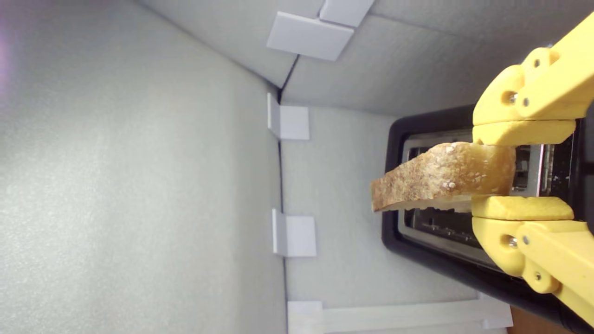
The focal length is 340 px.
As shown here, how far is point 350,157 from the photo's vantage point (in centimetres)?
74.7

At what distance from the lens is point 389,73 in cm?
66.7

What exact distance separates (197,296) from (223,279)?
47mm

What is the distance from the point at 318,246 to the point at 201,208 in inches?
11.20

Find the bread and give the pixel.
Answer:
(440, 178)

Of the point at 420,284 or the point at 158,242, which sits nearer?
the point at 158,242

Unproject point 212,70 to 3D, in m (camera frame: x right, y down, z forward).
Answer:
(-0.123, -0.175, 0.568)

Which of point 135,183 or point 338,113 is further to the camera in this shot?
point 338,113

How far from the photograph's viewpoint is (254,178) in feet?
1.89

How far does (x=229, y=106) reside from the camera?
57.7cm

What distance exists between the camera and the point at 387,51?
60.7 cm

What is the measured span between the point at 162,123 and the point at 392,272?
509 millimetres

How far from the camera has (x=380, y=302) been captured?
0.66 meters

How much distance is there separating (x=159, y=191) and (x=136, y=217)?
0.04 m

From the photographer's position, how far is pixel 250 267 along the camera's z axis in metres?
0.51

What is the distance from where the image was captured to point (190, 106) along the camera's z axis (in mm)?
503

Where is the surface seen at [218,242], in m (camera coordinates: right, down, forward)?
(-0.093, 0.089, 0.462)
